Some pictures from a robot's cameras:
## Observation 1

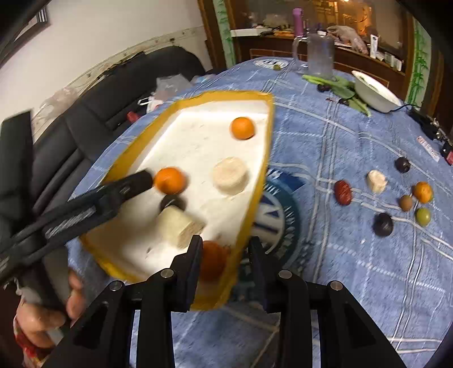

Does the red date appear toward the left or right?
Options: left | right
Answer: right
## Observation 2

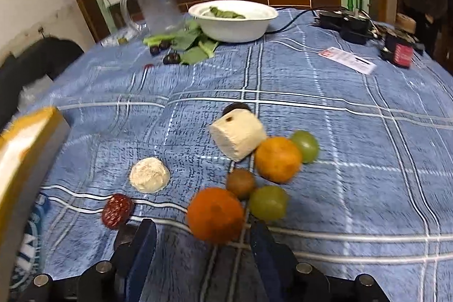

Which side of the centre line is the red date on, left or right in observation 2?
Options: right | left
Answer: left
